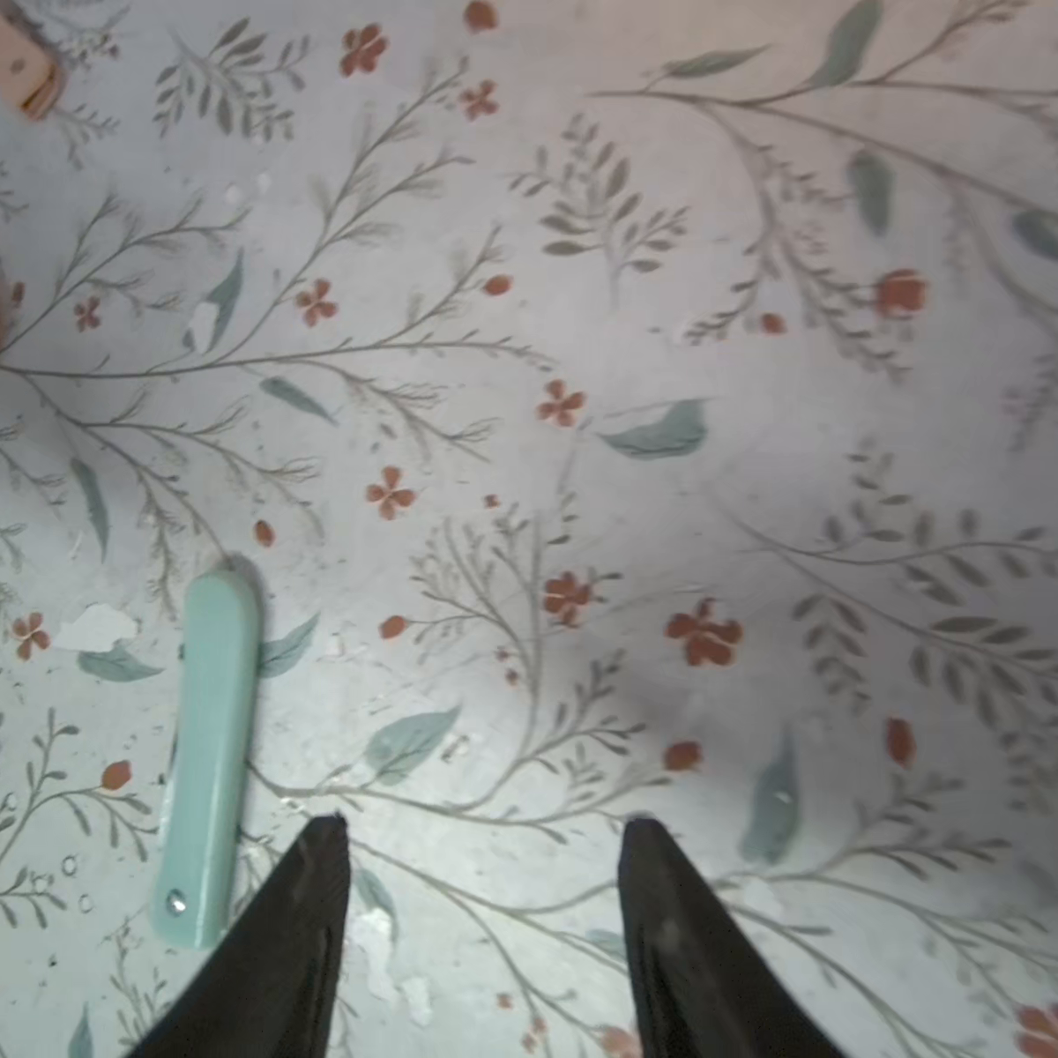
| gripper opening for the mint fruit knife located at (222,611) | 2.1 centimeters |
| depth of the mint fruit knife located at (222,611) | 17.5 centimeters |
